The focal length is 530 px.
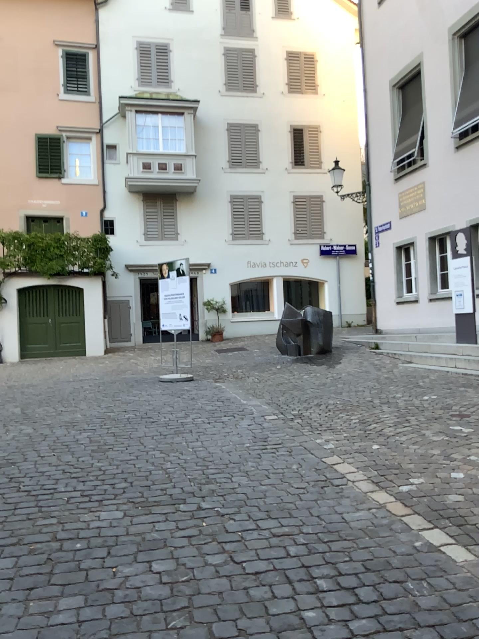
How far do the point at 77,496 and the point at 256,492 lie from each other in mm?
1289

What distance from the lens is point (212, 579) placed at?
2617mm

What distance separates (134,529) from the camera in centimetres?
322

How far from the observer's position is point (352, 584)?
101 inches

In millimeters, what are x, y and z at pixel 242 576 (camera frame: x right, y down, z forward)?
(18, 1316, 2639)

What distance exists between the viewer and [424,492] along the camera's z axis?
3.67 meters

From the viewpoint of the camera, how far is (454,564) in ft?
8.96

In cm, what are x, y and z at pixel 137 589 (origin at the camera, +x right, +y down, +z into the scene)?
(-49, 133, 254)

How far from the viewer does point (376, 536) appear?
3062mm

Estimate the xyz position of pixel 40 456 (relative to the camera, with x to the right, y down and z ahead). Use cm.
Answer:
(-185, 135, 494)

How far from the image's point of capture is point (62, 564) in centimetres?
282

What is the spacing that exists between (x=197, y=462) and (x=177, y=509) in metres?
1.09

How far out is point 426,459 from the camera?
4293mm

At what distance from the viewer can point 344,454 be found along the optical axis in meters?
4.60
